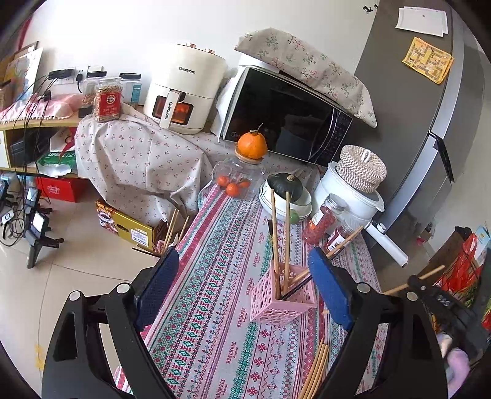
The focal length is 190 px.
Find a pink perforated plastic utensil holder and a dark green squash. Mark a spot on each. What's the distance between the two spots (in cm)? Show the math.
Pink perforated plastic utensil holder: at (266, 309), depth ≈ 25.2 cm
Dark green squash: at (284, 182), depth ≈ 53.6 cm
Difference in the image plane ≈ 23.2 cm
Depth difference = 53.6 - 25.2 = 28.4 cm
Straight-line distance = sqrt(difference in the image plane^2 + depth difference^2) = sqrt(23.2^2 + 28.4^2) = 36.7 cm
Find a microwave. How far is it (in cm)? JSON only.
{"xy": [306, 126], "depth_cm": 60.6}
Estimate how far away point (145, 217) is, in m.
0.677
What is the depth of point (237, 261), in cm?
39.0
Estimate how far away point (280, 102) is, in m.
0.532
